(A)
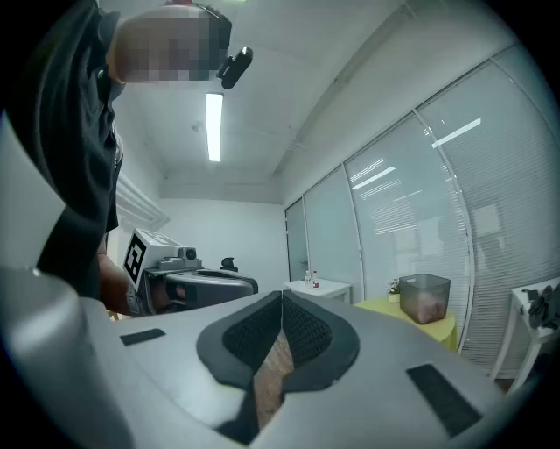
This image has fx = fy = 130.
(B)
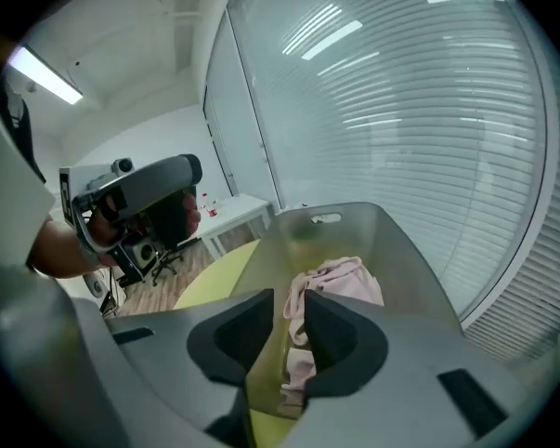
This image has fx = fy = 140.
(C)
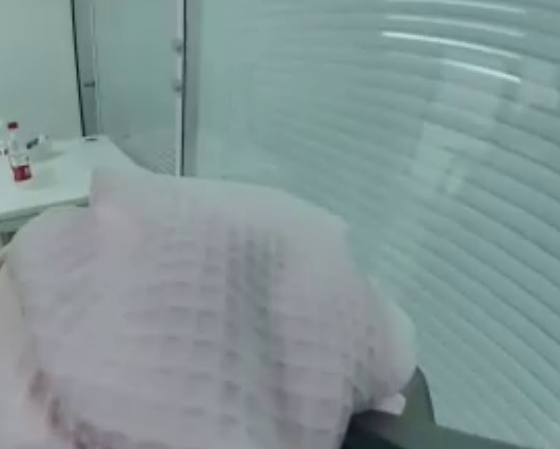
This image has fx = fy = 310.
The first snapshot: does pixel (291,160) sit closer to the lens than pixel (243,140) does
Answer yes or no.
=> No.
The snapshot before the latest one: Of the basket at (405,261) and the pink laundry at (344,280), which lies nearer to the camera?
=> The basket.
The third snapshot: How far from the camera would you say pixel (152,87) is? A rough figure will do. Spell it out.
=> Eighty-six centimetres.
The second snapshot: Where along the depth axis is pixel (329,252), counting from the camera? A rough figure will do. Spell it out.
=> Thirty-seven centimetres.
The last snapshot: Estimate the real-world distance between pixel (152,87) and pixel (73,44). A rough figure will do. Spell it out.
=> One hundred eighty-four centimetres.
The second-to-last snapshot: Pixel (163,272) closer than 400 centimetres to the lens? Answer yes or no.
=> Yes.
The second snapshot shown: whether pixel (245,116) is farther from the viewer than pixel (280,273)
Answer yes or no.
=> Yes.
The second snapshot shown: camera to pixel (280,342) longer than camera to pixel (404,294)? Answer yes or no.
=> Yes.
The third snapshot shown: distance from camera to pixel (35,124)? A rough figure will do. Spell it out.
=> One hundred ninety-four centimetres.
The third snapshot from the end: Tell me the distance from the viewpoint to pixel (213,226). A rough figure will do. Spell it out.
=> Two hundred eighty-two centimetres.
